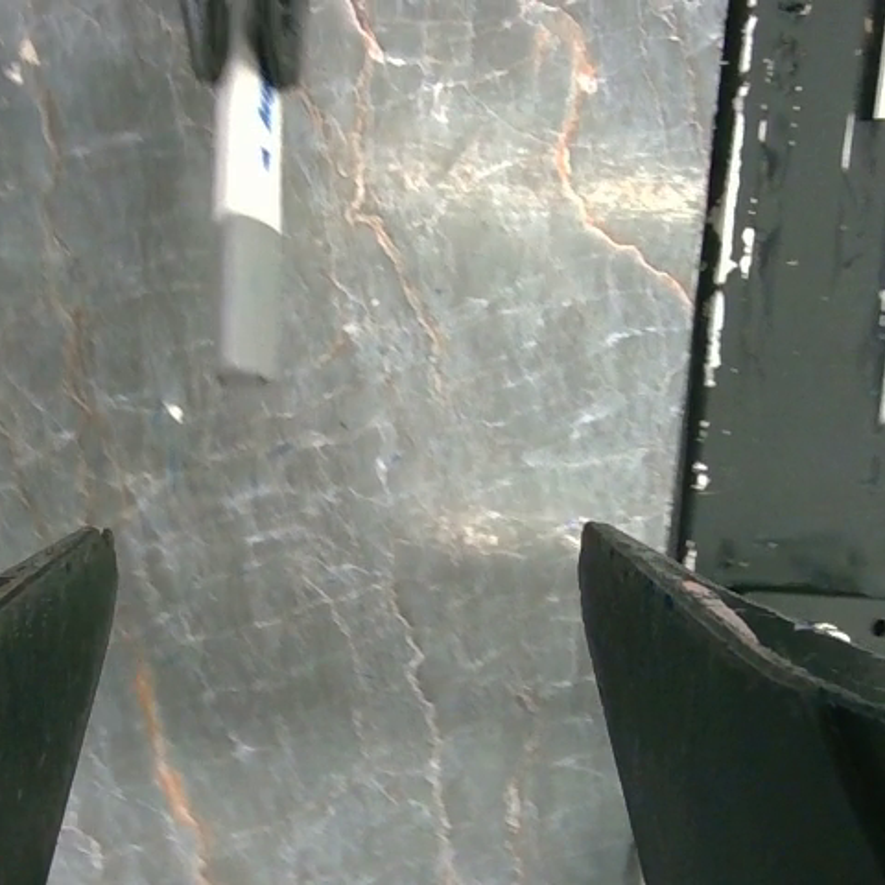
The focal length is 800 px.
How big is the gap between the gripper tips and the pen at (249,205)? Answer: 6.5 centimetres.
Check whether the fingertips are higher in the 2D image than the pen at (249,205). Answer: No.
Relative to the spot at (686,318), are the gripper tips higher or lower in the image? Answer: Lower.
